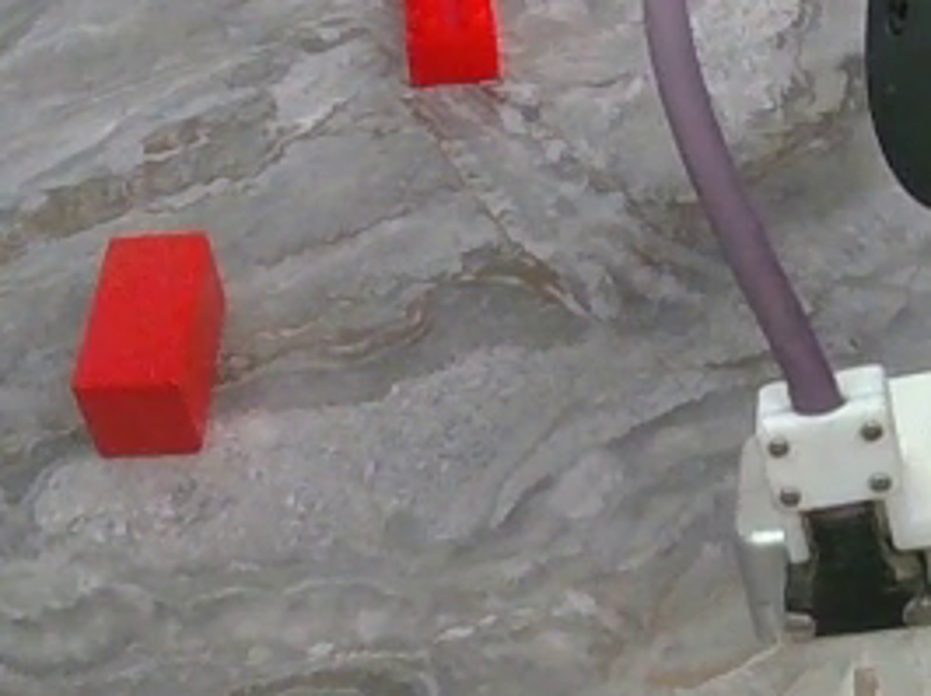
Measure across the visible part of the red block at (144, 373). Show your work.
Actual span ~ 6.3 cm
Edge pixels: (134, 452), (163, 237)
Span in the image = sqrt((163 - 134)**2 + (452 - 237)**2) = 217 px
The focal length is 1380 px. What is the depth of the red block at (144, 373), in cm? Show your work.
Distance from the camera = focal length * actual span / span in the image = 1380 * 6.3 / 217 = 40.1 cm
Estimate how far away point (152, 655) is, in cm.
34.1
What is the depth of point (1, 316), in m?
0.423
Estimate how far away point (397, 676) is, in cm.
33.2
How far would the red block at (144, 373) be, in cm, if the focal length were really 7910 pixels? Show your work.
Distance from the camera = focal length * actual span / span in the image = 7910 * 6.3 / 217 = 229.6 cm
